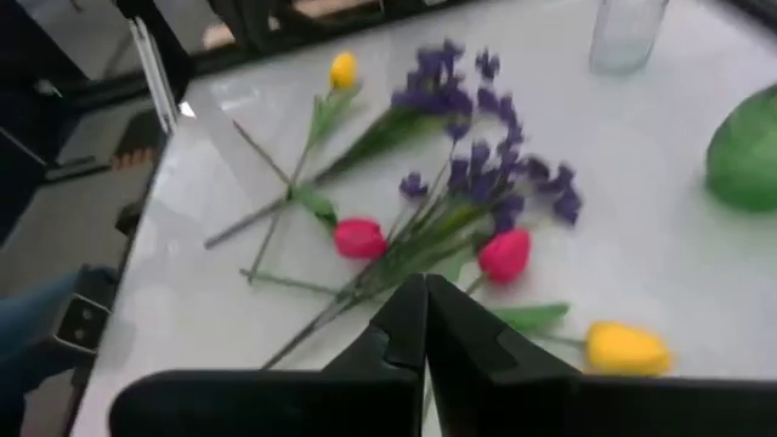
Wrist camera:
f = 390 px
**Suppose the image were accidentally flipped horizontally. Would the pink-red tulip near 359,242 then show up to the right or left of the broad green leaf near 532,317? Answer in JSON.**
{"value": "right"}

**Which is horizontally closer to the right edge of the image, the broad green leaf or the pink-red tulip near 359,242? Answer in JSON.**
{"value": "the broad green leaf"}

**If this photo were flipped upside down, would the pink-red tulip near 359,242 appear below the broad green leaf? Answer in JSON.**
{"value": "yes"}

**Suppose you tipped the photo onto its side so its top edge faced right. Which of the pink-red tulip near 359,242 or the broad green leaf would sit nearer the left edge? Answer in JSON.**
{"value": "the broad green leaf"}

